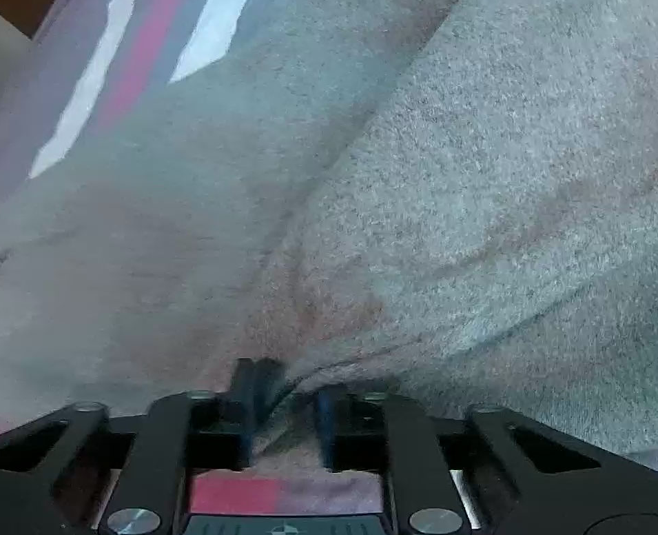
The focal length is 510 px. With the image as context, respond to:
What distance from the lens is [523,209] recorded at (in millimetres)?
122

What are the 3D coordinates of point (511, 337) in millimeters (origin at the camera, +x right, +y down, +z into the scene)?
(43, 16, 115)

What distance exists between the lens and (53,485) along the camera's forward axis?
0.198 feet

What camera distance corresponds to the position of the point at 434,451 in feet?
0.256

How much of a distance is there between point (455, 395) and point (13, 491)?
0.098m

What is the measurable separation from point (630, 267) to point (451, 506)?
76mm

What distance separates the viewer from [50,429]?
78 mm

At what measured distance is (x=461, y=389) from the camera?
120mm

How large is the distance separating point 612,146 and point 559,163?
0.016 m

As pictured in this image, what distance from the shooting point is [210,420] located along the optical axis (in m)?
0.093

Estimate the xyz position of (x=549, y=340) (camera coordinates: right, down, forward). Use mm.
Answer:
(52, 17, 112)

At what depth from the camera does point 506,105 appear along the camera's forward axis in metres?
0.128

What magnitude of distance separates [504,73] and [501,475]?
0.104 meters

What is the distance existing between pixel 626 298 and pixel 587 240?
1.7 centimetres

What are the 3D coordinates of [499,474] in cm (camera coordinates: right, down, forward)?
(2.7, 3.2, 7.2)

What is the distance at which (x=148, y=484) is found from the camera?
6.5cm

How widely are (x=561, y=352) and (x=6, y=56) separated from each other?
3043 mm

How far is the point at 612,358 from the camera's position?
107mm
